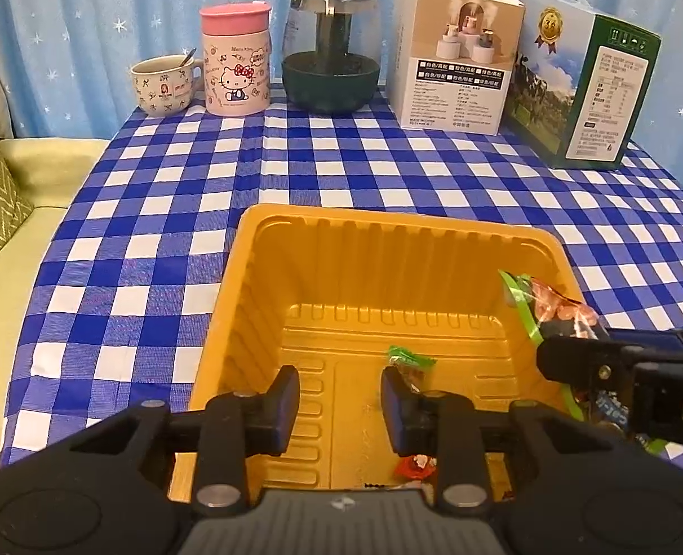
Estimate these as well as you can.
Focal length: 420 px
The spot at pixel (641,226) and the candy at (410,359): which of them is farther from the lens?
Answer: The spot at pixel (641,226).
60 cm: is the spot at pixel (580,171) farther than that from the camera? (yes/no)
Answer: No.
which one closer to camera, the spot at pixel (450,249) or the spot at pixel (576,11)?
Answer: The spot at pixel (450,249).
